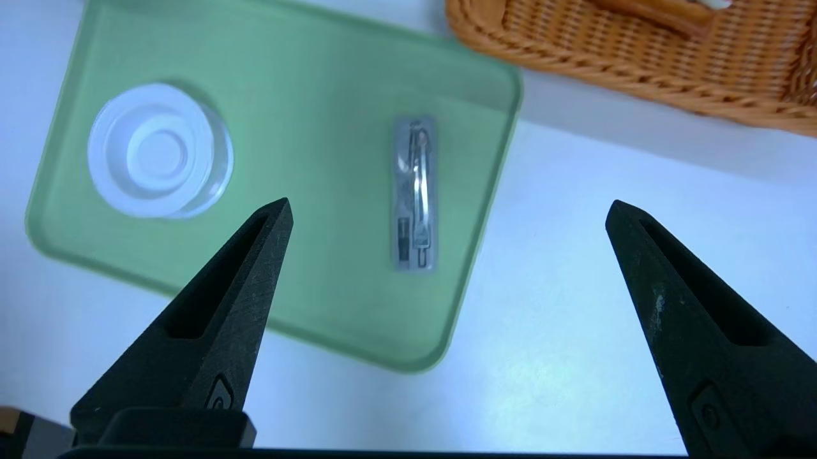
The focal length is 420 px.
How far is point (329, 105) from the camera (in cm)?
34.7
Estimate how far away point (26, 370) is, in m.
0.366
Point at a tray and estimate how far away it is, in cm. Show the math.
Position in the image: (306, 95)
Edges: (58, 97), (484, 224)
Apparent size = sqrt((484 - 58)^2 + (224 - 97)^2) = 445 px
Actual size ≈ 39.1 cm
Distance from the camera = focal length * actual size / apparent size = 420 * 39.1 / 445 = 36.9 cm
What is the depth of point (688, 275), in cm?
9.0
